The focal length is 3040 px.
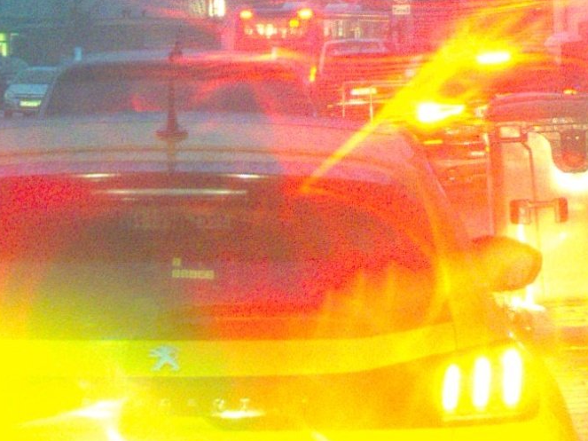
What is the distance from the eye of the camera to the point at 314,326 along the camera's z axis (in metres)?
5.65

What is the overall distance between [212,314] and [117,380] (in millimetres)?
221

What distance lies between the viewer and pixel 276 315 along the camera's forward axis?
569cm

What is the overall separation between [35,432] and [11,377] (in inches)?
4.4

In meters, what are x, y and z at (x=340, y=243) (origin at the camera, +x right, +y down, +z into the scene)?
(0.09, 0.04, 5.89)

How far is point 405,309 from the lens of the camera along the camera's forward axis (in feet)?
19.2

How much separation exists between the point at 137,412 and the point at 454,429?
608mm

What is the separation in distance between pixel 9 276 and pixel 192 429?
0.48 m

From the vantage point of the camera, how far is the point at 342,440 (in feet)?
18.7

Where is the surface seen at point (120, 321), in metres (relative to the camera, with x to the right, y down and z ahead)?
(-0.33, 0.19, 5.80)

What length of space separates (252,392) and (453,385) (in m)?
0.41

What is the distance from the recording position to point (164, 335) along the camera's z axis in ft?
18.9

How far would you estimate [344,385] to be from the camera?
5766 mm

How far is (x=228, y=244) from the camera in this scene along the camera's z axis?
6.01 metres

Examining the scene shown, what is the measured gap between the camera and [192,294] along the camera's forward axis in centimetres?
588

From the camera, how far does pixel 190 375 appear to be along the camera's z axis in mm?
5690

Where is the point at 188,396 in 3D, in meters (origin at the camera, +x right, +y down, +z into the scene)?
(-0.20, 0.32, 5.69)

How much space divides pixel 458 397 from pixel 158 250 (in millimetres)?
691
